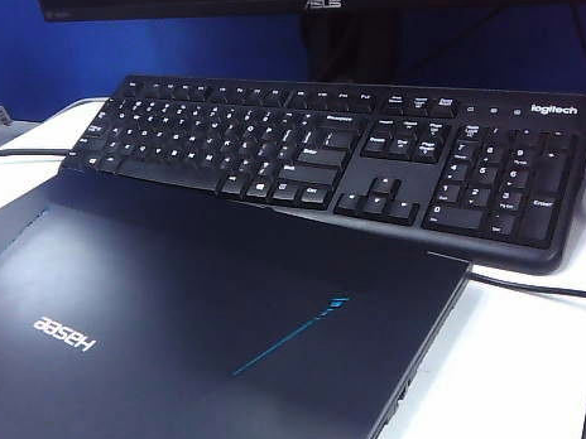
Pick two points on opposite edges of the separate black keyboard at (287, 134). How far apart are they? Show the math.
Actual size: about 43.5 cm
Opposite edges: (108, 101), (579, 188)
Size in the image = sqrt((579 - 108)^2 + (188 - 101)^2) = 479 px
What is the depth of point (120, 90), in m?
0.615
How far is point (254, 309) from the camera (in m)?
0.332
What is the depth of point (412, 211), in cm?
40.1
